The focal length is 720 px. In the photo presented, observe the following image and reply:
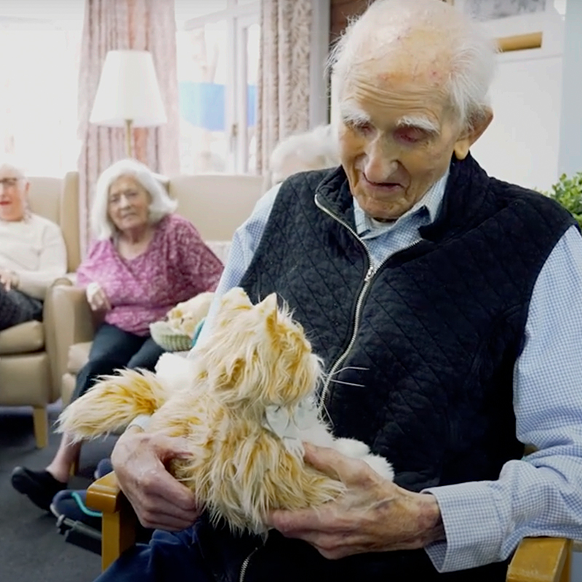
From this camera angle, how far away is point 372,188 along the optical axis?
43.2 inches

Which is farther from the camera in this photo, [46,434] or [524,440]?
[46,434]

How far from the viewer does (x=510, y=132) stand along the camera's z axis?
240 cm

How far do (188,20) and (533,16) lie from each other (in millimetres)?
3128

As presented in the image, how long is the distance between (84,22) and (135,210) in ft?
7.55

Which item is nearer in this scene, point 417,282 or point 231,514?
point 231,514

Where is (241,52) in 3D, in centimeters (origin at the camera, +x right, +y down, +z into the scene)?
(-32, -157, 473)

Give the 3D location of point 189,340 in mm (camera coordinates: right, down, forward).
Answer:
(-358, 173, 2529)

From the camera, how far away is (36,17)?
4906 mm

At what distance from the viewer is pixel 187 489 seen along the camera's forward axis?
2.93 ft

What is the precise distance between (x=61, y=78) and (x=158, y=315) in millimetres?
2950

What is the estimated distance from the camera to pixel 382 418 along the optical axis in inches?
40.8

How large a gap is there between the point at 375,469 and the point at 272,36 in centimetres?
366

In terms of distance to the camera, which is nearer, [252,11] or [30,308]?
[30,308]

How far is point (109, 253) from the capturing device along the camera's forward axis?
2947 millimetres

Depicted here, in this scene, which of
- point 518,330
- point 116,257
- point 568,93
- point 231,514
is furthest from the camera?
point 116,257

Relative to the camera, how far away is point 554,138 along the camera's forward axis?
2.29 meters

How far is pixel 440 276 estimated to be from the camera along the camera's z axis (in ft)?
3.49

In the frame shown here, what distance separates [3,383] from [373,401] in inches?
92.6

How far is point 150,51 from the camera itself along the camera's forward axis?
15.5 feet

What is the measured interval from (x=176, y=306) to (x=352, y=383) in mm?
1724

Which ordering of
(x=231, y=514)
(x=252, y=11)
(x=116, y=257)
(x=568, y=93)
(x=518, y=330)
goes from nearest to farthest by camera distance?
(x=231, y=514) → (x=518, y=330) → (x=568, y=93) → (x=116, y=257) → (x=252, y=11)

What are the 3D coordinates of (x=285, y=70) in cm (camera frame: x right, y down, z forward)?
(-3, -127, 413)
